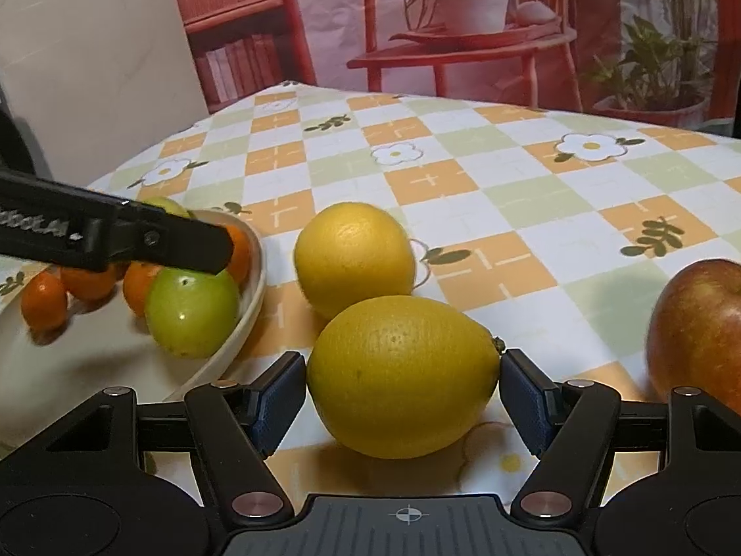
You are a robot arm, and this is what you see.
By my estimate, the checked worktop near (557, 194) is thirty-one centimetres from the camera.
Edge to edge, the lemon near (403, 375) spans five centimetres.
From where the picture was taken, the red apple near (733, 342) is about twelve centimetres away.
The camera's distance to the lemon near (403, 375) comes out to twelve centimetres.
